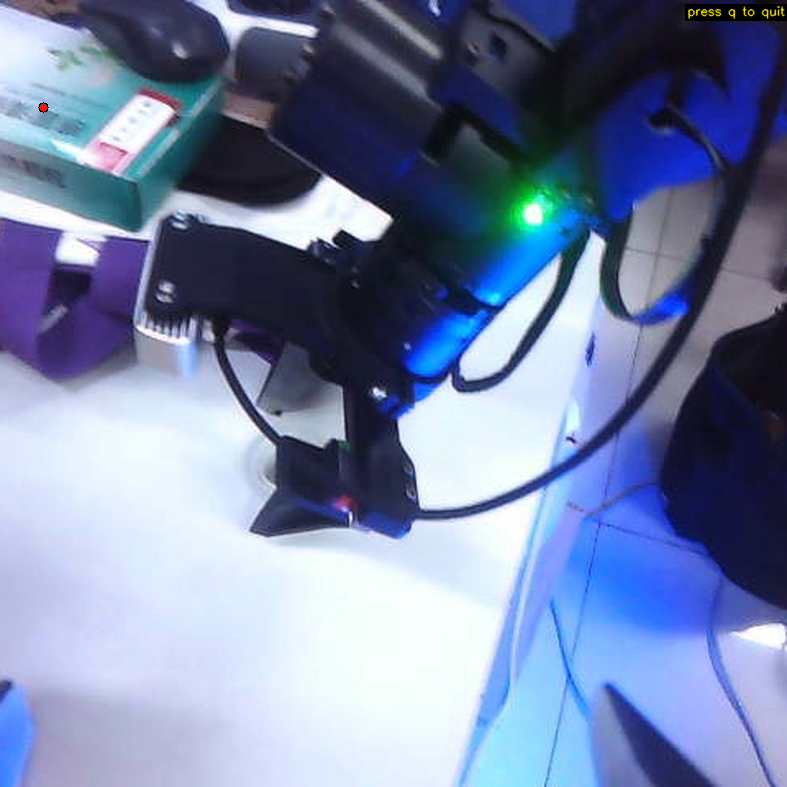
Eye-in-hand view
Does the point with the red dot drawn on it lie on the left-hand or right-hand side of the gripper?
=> Left.
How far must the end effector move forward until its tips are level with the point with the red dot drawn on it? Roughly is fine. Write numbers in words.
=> Thirty-five centimetres.
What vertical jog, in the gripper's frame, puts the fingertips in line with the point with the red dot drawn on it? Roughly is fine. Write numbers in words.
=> Up by two centimetres.
